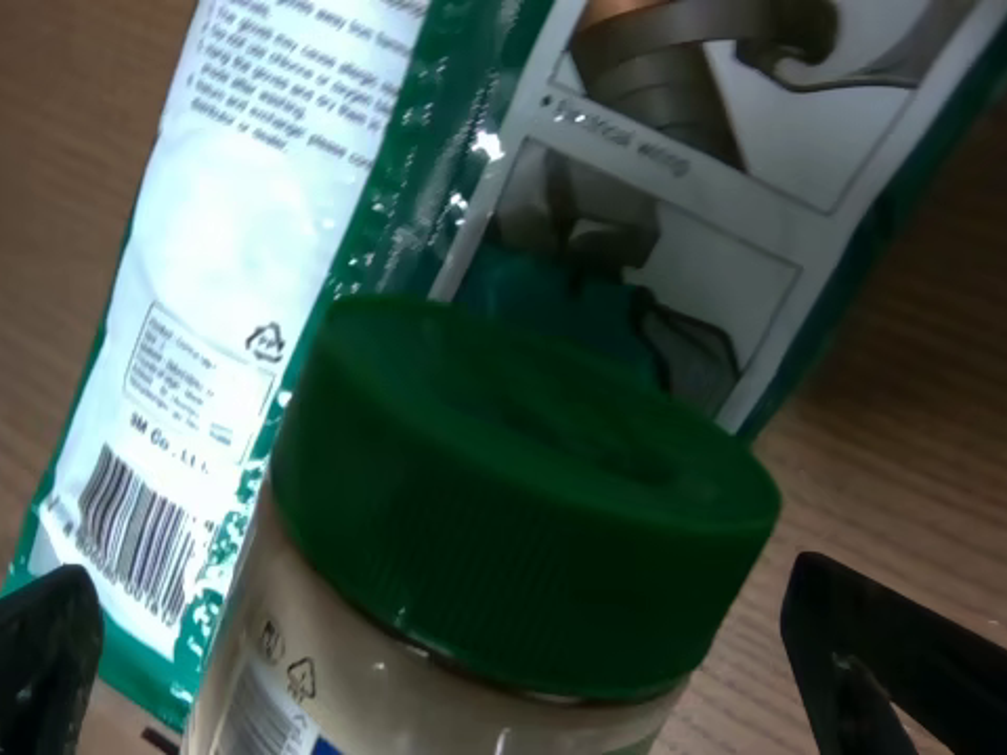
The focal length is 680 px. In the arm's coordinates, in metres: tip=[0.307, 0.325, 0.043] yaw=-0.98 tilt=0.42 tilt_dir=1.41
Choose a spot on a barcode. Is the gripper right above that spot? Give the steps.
Barcode: at (141, 523)
Where the gripper would land: (426, 624)
Gap right in the image ~ -0.083 m
Gap up in the image ~ -0.009 m (measured in the arm's xy plane; from this camera angle, the point appears above the landing spot)
Image right, in the arm's axes = (cos(yaw), sin(yaw)) = (cos(-0.98), sin(-0.98)) = (0.557, -0.830)
Image up, in the arm's axes = (-sin(yaw), cos(yaw)) = (0.830, 0.557)
Move = gap right * image right + gap up * image up = -0.083 * (0.557, -0.830) + (-0.009) * (0.830, 0.557) = (-0.054, 0.064) m
New position = tip + move = (0.307, 0.325) + (-0.054, 0.064) = (0.253, 0.389) m
Distance to move = sqrt((-0.054)**2 + 0.064**2) = 0.084 m
Lined up (within 0.02 m)? 0.084 >= 0.02, so no
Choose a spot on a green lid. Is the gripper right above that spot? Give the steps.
Green lid: at (521, 493)
Where the gripper would land: (426, 624)
Gap right in the image ~ 0.016 m
Gap up in the image ~ 0.028 m
Image right, in the arm's axes = (cos(yaw), sin(yaw)) = (cos(-0.98), sin(-0.98)) = (0.557, -0.830)
Image up, in the arm's axes = (-sin(yaw), cos(yaw)) = (0.830, 0.557)
Move = gap right * image right + gap up * image up = 0.016 * (0.557, -0.830) + 0.028 * (0.830, 0.557) = (0.032, 0.002) m
New position = tip + move = (0.307, 0.325) + (0.032, 0.002) = (0.339, 0.327) m
Distance to move = sqrt(0.032**2 + 0.002**2) = 0.032 m
Lined up (within 0.02 m)? 0.032 >= 0.02, so no
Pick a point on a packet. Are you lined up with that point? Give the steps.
Packet: at (246, 315)
Where the gripper would land: (426, 624)
Gap right in the image ~ -0.053 m
Gap up in the image ~ 0.040 m
Image right, in the arm's axes = (cos(yaw), sin(yaw)) = (cos(-0.98), sin(-0.98)) = (0.557, -0.830)
Image up, in the arm's axes = (-sin(yaw), cos(yaw)) = (0.830, 0.557)
Move = gap right * image right + gap up * image up = -0.053 * (0.557, -0.830) + 0.040 * (0.830, 0.557) = (0.004, 0.066) m
New position = tip + move = (0.307, 0.325) + (0.004, 0.066) = (0.311, 0.391) m
Distance to move = sqrt(0.004**2 + 0.066**2) = 0.066 m
Lined up (within 0.02 m)? 0.066 >= 0.02, so no
